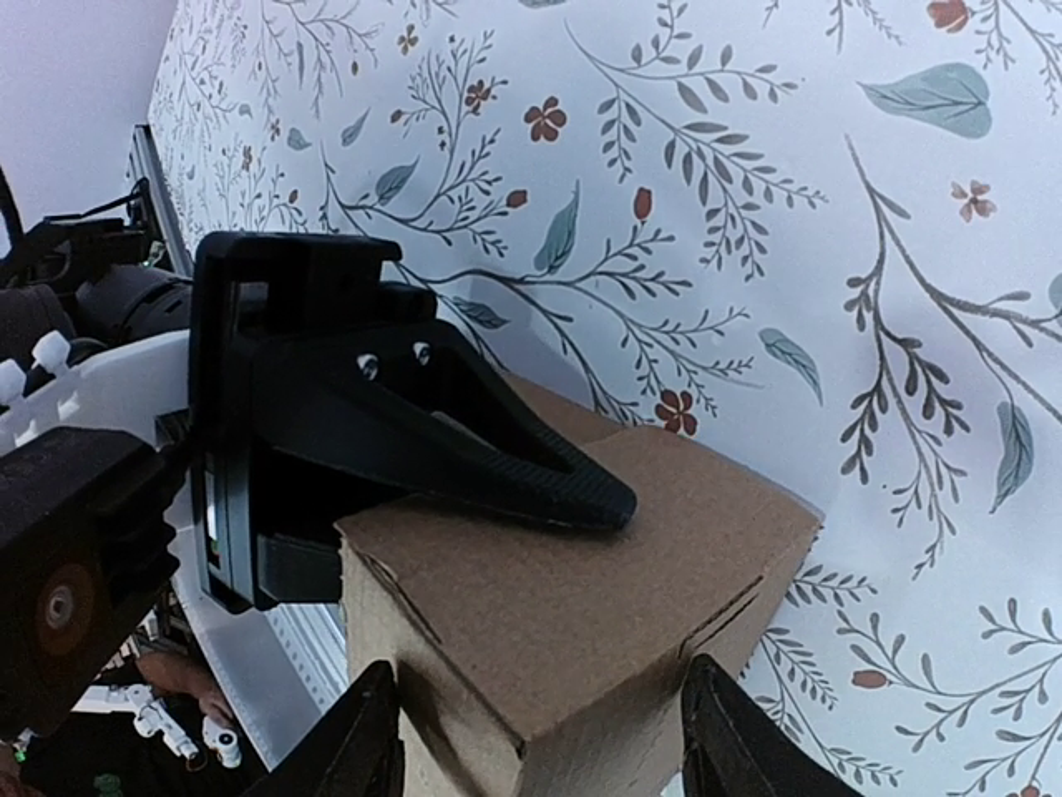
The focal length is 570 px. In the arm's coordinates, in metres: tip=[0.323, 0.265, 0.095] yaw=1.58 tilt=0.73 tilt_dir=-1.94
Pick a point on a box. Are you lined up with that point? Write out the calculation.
Box: pixel (540, 648)
Spot straight below the gripper: (540, 686)
Offset right in the image ≈ 0.005 m
Offset up in the image ≈ 0.015 m
Image right, in the arm's axes = (cos(yaw), sin(yaw)) = (cos(1.58), sin(1.58)) = (-0.009, 1.000)
Image up, in the arm's axes = (-sin(yaw), cos(yaw)) = (-1.000, -0.009)
Move = offset right × image right + offset up × image up = 0.005 × (-0.009, 1.000) + 0.015 × (-1.000, -0.009) = (-0.015, 0.005) m
New position = tip + move = (0.323, 0.265) + (-0.015, 0.005) = (0.308, 0.270) m
Length of the move = √((-0.015)² + 0.005²) = 0.016 m
Lined up (within 0.02 m)? 0.016 < 0.02, so yes
